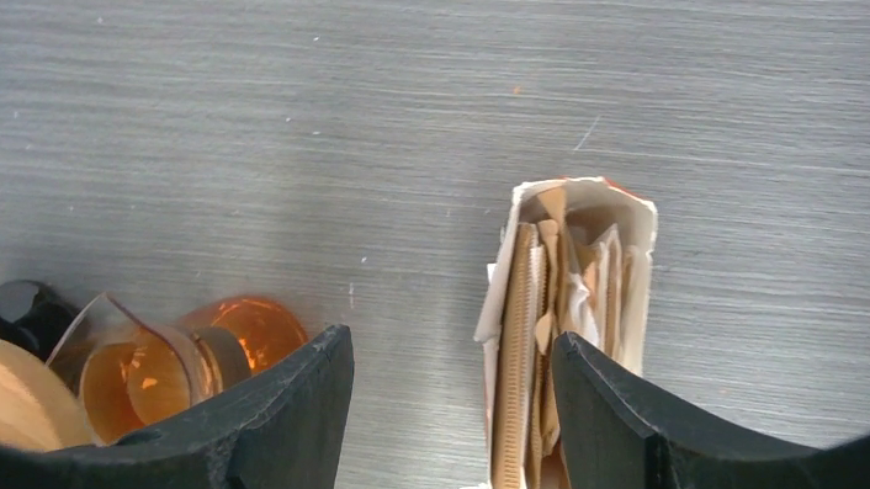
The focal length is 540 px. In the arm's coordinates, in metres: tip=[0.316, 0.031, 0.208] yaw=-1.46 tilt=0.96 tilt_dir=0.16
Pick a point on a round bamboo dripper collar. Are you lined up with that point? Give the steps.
Round bamboo dripper collar: pixel (9, 394)
Going straight down, the gripper lands at: (474, 330)
Error right in the image: about -0.132 m
Error up in the image: about -0.017 m
Image right, in the arm's axes = (cos(yaw), sin(yaw)) = (cos(-1.46), sin(-1.46)) = (0.111, -0.994)
Image up, in the arm's axes = (-sin(yaw), cos(yaw)) = (0.994, 0.111)
Move = error right * image right + error up * image up = -0.132 * (0.111, -0.994) + (-0.017) * (0.994, 0.111) = (-0.032, 0.129) m
New position = tip + move = (0.316, 0.031) + (-0.032, 0.129) = (0.284, 0.160) m
Length of the move = sqrt((-0.032)^2 + 0.129^2) = 0.133 m
Lined up (within 0.02 m)? 0.133 >= 0.02, so no
